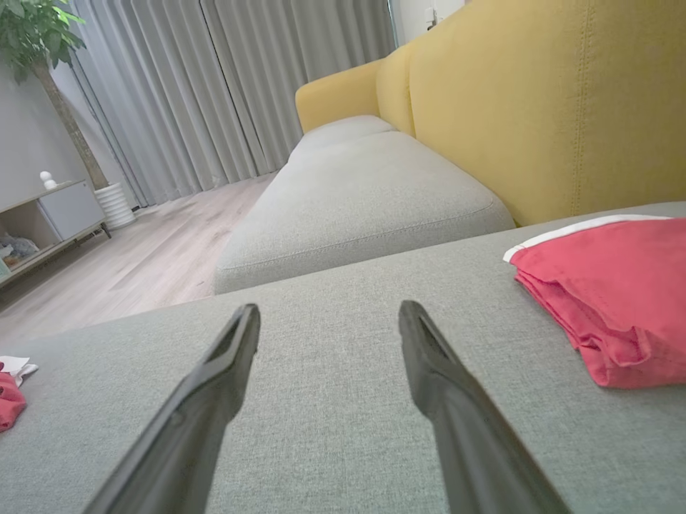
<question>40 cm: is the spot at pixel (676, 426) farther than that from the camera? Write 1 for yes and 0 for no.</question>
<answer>0</answer>
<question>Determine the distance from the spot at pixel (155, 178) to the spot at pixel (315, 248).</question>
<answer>363.8 cm</answer>
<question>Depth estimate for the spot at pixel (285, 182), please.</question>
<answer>105.8 cm</answer>
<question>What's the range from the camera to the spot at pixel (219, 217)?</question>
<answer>244.5 cm</answer>
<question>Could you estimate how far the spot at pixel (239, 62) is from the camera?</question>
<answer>327.0 cm</answer>
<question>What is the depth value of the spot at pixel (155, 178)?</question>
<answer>362.1 cm</answer>
